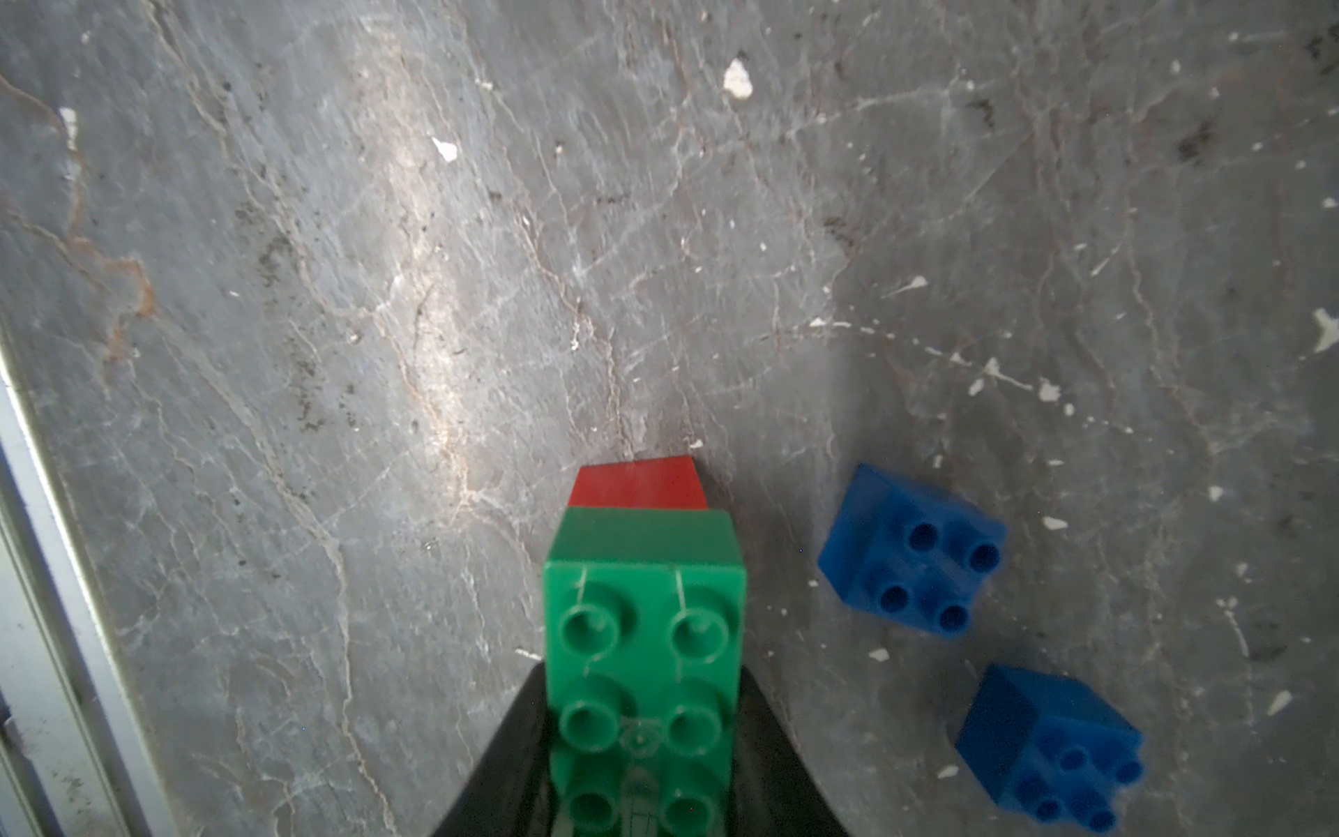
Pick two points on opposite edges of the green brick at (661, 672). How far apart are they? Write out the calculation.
Physical size: about 2.8 cm
Endpoints: (547, 669), (739, 675)
Apparent size = sqrt((739 - 547)^2 + (675 - 669)^2) = 192 px
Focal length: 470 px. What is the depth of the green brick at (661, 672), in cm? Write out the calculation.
Depth = focal length * physical size / apparent size = 470 * 2.8 / 192 = 6.9 cm
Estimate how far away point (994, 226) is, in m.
0.119
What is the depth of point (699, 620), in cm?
7.0
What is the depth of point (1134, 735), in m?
0.129
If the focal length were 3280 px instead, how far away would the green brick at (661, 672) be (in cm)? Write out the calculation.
Depth = focal length * physical size / apparent size = 3280 * 2.8 / 192 = 47.8 cm
